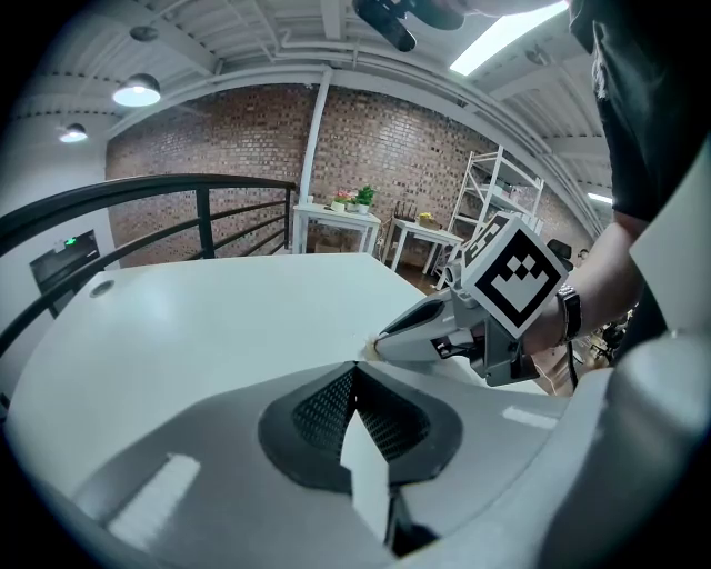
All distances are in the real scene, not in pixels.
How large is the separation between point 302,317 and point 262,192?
248.9 centimetres

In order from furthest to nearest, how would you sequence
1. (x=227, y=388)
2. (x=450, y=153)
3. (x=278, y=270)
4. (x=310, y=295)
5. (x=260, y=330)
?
(x=450, y=153)
(x=278, y=270)
(x=310, y=295)
(x=260, y=330)
(x=227, y=388)

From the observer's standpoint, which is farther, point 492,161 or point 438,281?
point 438,281

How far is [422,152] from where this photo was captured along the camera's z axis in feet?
6.074

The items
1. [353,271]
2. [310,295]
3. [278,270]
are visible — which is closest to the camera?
[310,295]

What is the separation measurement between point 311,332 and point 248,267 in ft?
0.778

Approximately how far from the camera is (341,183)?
2.017m

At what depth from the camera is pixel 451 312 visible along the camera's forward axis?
14.8 centimetres

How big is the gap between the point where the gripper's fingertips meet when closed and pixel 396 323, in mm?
105

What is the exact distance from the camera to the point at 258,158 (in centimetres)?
173.9

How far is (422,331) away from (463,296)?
5.1 cm

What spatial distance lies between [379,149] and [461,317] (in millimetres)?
2454

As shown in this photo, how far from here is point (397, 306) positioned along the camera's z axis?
0.317 metres

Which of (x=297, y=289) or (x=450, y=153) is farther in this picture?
(x=450, y=153)

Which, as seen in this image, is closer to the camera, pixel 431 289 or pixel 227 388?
pixel 227 388

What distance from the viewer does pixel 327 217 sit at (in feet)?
4.750

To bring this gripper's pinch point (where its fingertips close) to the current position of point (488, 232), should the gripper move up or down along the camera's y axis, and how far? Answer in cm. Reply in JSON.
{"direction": "up", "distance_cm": 10.0}

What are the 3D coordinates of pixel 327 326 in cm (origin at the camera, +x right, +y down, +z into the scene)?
(-4.4, 6.1, 23.7)

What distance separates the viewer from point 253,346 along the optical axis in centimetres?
17.8

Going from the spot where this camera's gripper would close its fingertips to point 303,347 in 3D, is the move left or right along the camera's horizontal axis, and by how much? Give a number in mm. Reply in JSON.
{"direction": "left", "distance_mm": 75}

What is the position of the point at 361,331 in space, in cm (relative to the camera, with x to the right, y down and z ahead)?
(0.6, 7.0, 24.0)

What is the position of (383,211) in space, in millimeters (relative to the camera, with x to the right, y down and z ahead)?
(364, -1011, 2236)

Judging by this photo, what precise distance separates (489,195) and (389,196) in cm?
127.5

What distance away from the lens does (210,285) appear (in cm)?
25.1

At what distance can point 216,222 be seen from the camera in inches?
81.10

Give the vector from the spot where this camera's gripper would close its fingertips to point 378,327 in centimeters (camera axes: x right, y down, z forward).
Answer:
(2.4, 1.4, 14.5)

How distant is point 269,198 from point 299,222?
3.495 ft
